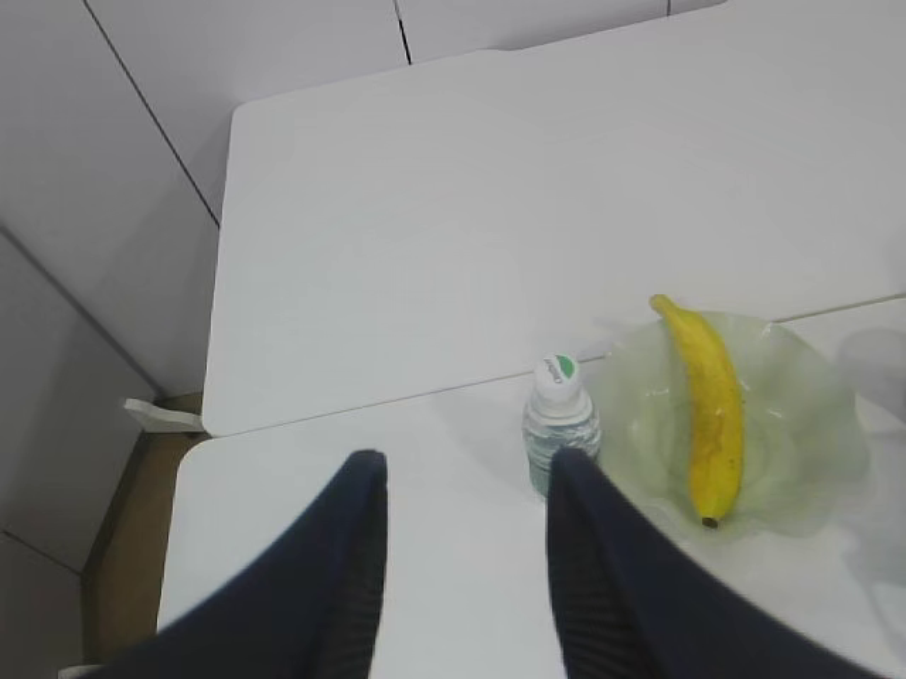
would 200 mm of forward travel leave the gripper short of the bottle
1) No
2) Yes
2
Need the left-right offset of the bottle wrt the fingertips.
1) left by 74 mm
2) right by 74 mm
2
